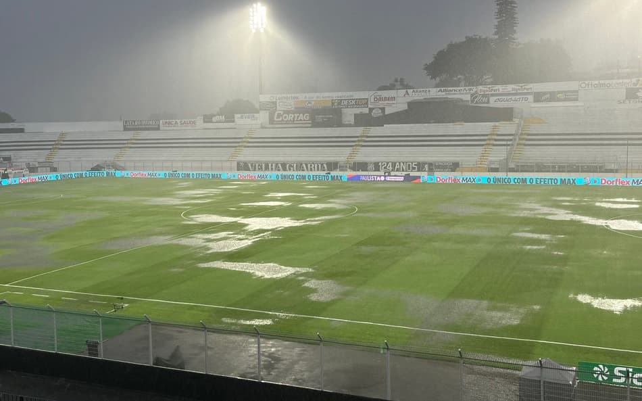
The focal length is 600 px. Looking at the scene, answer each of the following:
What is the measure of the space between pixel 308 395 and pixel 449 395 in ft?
9.95

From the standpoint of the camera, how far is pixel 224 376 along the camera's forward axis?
13.7 m

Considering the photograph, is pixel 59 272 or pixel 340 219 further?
pixel 340 219

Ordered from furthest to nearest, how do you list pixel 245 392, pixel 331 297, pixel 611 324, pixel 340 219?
pixel 340 219, pixel 331 297, pixel 611 324, pixel 245 392

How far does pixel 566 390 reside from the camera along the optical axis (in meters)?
11.1

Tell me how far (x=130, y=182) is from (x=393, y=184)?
3410 centimetres

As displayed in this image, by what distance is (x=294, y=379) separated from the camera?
44.0ft

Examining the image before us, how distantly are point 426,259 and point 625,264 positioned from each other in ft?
28.9

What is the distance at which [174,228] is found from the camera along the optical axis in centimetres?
3897

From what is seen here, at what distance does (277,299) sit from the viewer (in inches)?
887

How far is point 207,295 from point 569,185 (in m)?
52.3

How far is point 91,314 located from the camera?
560 inches

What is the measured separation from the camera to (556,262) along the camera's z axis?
27719 millimetres

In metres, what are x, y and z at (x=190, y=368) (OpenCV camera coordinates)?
(-3.01, 3.87, 13.89)

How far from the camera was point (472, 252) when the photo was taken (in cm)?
3002

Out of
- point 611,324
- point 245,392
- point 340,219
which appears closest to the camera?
point 245,392

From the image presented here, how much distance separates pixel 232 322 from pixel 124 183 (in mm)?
61498

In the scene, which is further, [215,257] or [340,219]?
[340,219]

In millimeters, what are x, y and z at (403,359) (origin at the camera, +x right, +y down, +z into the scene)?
(1717, 3322, 12625)

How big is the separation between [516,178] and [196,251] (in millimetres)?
47519

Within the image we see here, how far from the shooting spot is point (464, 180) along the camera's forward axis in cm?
7175

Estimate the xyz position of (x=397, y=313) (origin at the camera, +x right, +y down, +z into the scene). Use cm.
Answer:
(262, 385, 2059)

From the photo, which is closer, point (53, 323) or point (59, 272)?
point (53, 323)
